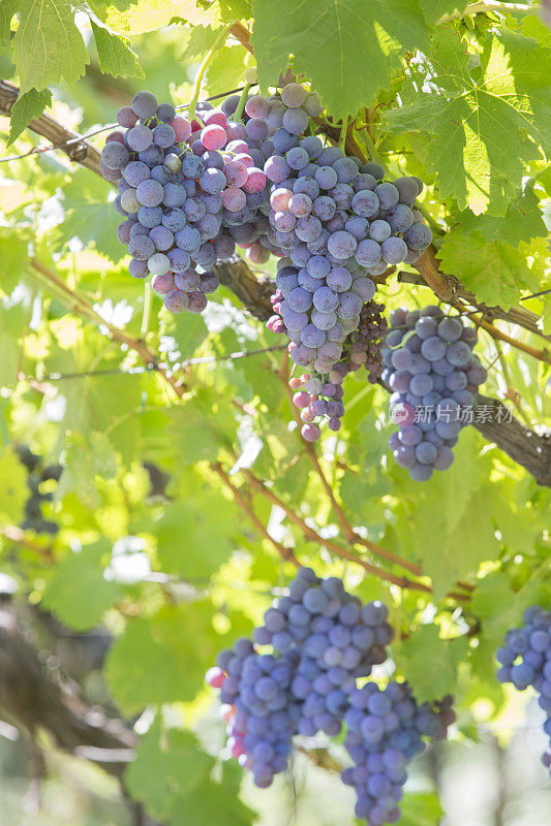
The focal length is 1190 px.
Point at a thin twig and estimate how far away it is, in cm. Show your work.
Location: (329, 489)
Opposite edges: (277, 372), (416, 574)
Size in the image = sqrt((416 - 277)**2 + (574 - 372)**2) = 245 px
Actual size ~ 18.2 cm
Depth = focal length * actual size / size in the image = 1190 * 18.2 / 245 = 88.4 cm
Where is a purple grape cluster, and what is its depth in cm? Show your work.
Location: (331, 234)
Opposite edges: (298, 84), (337, 360)
Size in the image = sqrt((337 - 298)**2 + (360 - 84)**2) = 279 px
Actual size ~ 14.6 cm
Depth = focal length * actual size / size in the image = 1190 * 14.6 / 279 = 62.3 cm
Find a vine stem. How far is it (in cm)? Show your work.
Location: (337, 546)
Opposite edges: (240, 472), (465, 600)
Size in the image = sqrt((465 - 240)**2 + (600 - 472)**2) = 259 px
Actual size ~ 19.1 cm
Depth = focal length * actual size / size in the image = 1190 * 19.1 / 259 = 87.8 cm
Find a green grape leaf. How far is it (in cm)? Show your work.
Location: (454, 516)
Opposite edges: (437, 597), (472, 427)
Size in the image = sqrt((472 - 437)**2 + (597 - 427)**2) = 174 px
Actual size ~ 12.4 cm
Depth = focal length * actual size / size in the image = 1190 * 12.4 / 174 = 84.8 cm
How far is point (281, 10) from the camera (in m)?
0.605
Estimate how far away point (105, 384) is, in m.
0.992
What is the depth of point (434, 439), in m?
0.710
